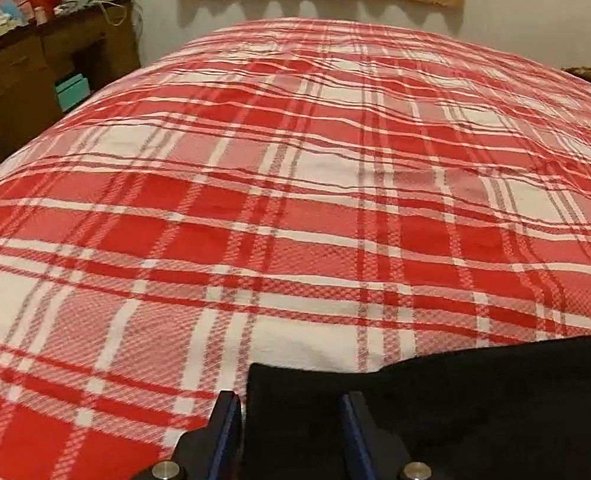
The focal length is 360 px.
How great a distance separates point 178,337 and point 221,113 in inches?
8.92

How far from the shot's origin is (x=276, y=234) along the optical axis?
0.190m

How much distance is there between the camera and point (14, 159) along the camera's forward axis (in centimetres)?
27.6

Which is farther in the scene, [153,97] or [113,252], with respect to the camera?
[153,97]

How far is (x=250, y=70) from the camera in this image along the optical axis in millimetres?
412

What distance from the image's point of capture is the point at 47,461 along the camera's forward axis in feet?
0.289

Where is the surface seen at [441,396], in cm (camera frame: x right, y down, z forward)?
(5.2, 5.3, 11.2)

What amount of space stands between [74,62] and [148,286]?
6.870 feet

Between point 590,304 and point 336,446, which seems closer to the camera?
point 336,446

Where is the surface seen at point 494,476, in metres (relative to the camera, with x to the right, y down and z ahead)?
(0.067, 0.073, 0.087)

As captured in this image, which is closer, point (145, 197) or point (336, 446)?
point (336, 446)

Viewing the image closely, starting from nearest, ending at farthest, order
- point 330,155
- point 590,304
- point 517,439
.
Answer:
point 517,439, point 590,304, point 330,155

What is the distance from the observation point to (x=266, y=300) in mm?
155

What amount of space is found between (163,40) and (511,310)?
234.6 cm

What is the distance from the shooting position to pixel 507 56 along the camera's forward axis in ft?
2.880

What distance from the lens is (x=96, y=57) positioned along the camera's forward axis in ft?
5.254

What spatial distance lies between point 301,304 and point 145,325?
0.222ft

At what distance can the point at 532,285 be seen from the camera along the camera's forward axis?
0.171 meters

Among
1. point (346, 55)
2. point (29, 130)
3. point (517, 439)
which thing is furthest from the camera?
point (29, 130)

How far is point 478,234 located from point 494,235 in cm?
1.2

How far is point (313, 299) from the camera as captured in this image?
0.157 meters

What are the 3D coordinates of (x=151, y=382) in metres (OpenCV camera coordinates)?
(-0.054, 0.051, 0.120)

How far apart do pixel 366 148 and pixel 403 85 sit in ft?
0.714
